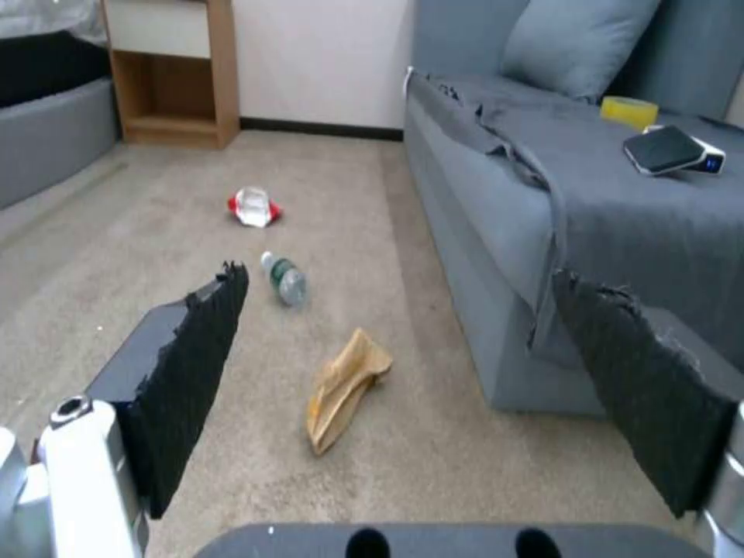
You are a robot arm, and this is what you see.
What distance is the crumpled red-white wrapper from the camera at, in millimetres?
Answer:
Looks like 1106 mm.
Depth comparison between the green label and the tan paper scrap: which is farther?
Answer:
The farther one is the green label.
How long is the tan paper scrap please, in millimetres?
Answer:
179 mm, roughly.
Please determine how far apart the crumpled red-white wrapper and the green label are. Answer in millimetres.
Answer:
Roughly 381 mm in a straight line.
